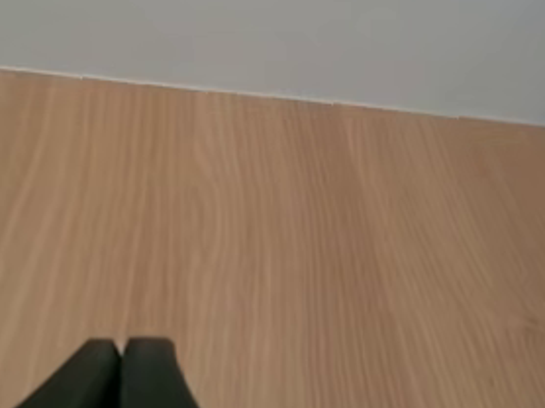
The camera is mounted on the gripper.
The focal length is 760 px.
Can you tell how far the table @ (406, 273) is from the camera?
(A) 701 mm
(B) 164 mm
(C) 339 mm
C
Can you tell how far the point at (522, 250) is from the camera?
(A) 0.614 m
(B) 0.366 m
B
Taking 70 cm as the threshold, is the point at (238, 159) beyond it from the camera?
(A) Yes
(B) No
B
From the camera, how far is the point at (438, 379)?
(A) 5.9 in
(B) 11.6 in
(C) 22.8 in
B
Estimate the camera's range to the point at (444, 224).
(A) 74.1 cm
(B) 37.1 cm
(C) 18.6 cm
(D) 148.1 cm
B
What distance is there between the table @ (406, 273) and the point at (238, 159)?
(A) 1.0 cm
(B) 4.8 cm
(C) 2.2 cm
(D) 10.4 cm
D
